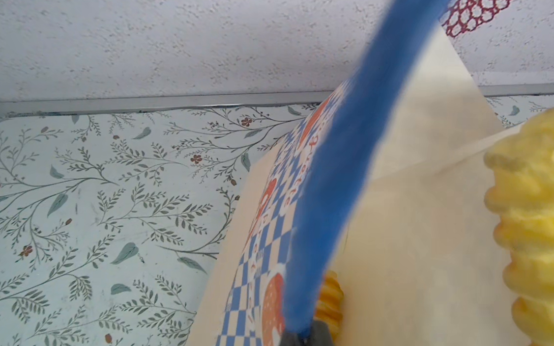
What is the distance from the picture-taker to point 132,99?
1.807 feet

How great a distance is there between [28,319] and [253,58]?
0.413m

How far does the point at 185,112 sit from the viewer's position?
0.532 m

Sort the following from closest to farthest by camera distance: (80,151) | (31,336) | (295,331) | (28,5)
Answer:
(295,331)
(31,336)
(28,5)
(80,151)

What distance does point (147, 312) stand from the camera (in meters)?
0.404

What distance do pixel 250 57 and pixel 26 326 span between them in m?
0.416

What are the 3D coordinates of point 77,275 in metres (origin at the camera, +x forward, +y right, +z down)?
(0.424, -0.232, 0.112)

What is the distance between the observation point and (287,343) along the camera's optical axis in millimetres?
84

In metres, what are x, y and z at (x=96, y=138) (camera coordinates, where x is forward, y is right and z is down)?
(0.512, -0.261, -0.050)

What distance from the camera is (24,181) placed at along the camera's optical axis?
18.94 inches

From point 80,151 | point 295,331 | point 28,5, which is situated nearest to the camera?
point 295,331

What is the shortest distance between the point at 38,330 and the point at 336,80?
0.507 meters

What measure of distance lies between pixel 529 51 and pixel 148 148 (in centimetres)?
64.5

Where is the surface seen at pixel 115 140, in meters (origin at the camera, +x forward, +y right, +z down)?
(0.509, -0.233, -0.047)

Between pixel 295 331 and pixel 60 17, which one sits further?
pixel 60 17

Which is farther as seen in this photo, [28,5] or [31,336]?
[28,5]

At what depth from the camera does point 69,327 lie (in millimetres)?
400

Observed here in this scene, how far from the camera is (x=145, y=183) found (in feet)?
1.568

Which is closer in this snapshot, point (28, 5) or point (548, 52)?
point (28, 5)

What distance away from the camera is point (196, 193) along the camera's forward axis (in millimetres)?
470

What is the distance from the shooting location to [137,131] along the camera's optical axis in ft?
1.693

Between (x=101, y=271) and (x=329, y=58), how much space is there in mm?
419

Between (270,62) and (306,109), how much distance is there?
9.0 centimetres
